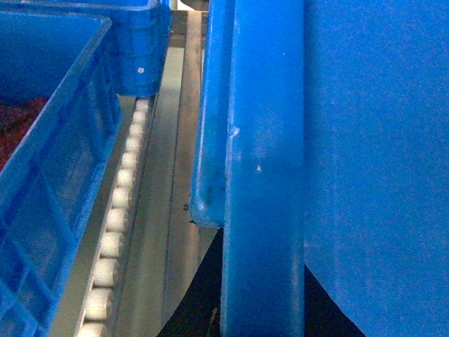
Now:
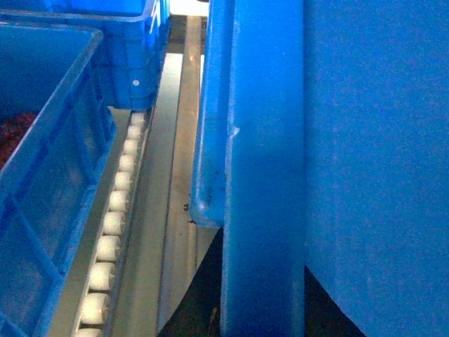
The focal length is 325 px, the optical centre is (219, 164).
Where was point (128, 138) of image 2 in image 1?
[133, 122]
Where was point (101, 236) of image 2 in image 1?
[110, 209]
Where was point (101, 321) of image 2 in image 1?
[112, 283]
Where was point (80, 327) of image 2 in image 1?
[93, 288]
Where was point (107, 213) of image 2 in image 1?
[115, 189]
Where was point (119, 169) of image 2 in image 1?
[126, 150]
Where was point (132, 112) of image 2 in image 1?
[137, 99]
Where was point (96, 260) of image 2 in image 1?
[106, 230]
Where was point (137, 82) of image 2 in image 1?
[142, 70]
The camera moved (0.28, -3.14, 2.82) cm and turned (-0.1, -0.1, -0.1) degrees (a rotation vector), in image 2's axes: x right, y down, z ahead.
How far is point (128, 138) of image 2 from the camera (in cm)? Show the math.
Match in image 1: (133, 122)
Lens distortion: small
Corrected for the turn = (133, 122) rotated by (0.1, 0.1, 0.1) degrees = (134, 121)
Shift in y = 121 − 138 = -17 px
Pixels from centre = 121 − 164 = -43 px
Depth = (focal length × move down − pixels from centre × move ahead) / shift = (325 × (-3.14) − (-43) × 2.82) / (-17) = (-1020.5 − (-121.26)) / (-17) = -899.24 / (-17) = 52.9 cm
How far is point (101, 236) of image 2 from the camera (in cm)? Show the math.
Match in image 1: (110, 209)
Lens distortion: small
Corrected for the turn = (110, 209) rotated by (0.1, 0.1, 0.1) degrees = (111, 208)
Shift in y = 208 − 236 = -28 px
Pixels from centre = 208 − 164 = 44 px
Depth = (focal length × move down − pixels from centre × move ahead) / shift = (325 × (-3.14) − 44 × 2.82) / (-28) = (-1020.5 − 124.08) / (-28) = -1144.58 / (-28) = 40.9 cm
